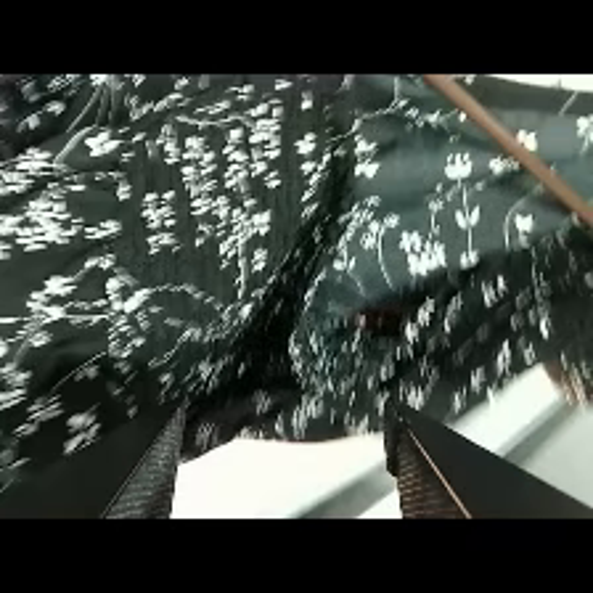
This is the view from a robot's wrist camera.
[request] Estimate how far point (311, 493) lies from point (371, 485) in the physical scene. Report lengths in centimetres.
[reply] ~8.0 centimetres
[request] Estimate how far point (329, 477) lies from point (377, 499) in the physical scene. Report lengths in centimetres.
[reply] ~7.2 centimetres
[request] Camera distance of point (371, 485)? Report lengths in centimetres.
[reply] ~48.1 centimetres
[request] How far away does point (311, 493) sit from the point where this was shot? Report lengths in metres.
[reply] ~0.420 metres
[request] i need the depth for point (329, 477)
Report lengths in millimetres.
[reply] ~435 millimetres
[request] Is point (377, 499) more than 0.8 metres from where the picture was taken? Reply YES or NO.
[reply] NO
